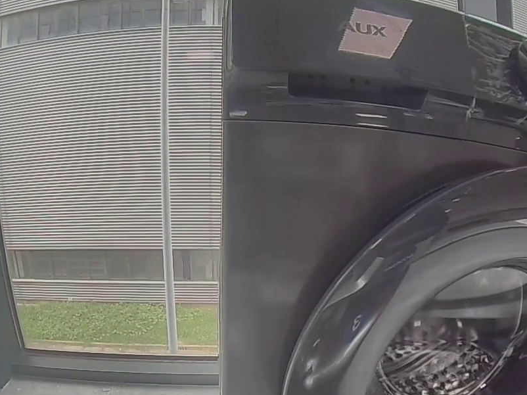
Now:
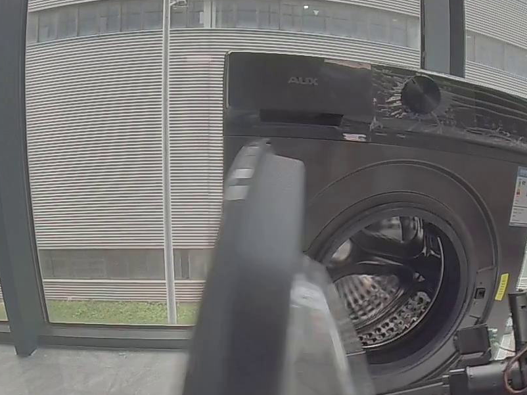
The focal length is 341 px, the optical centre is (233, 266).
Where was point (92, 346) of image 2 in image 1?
[73, 378]
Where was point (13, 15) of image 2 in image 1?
out of view
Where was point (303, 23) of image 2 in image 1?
out of view
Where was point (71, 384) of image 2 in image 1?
out of view
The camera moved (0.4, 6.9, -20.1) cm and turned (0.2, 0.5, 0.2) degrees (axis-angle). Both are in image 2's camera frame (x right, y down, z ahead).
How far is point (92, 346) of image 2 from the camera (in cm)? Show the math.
Match in image 1: (73, 378)
Lens distortion: too large to triangulate
Depth ≈ 120.9 cm
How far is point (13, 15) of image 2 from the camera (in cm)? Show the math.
Match in image 1: out of view, so can't triangulate
Depth ≈ 84.3 cm
